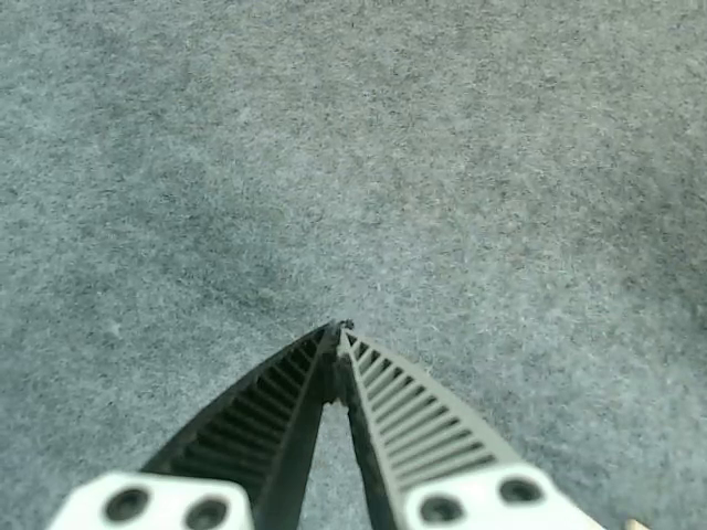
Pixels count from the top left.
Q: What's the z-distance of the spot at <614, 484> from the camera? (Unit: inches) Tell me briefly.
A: Its depth is about 7.2 inches.
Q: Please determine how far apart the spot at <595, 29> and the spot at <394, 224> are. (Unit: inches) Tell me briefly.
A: Roughly 6.3 inches in a straight line.
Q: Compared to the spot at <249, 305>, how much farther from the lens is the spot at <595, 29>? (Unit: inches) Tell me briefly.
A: That's about 2.6 inches.
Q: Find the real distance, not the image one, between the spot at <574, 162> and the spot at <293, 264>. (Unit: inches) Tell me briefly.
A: ~5.5 inches
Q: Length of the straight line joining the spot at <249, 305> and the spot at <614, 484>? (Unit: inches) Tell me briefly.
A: I'd say 6.0 inches.
